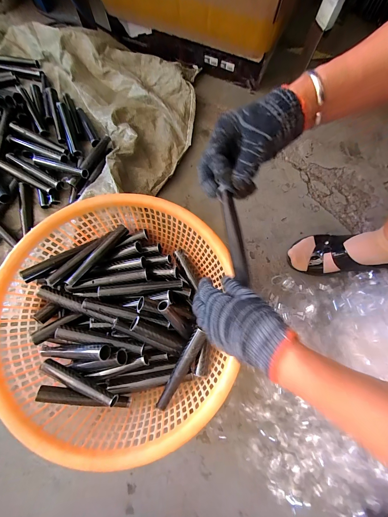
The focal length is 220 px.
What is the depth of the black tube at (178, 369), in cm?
37.3
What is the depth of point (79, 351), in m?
0.374
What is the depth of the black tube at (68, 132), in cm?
53.9
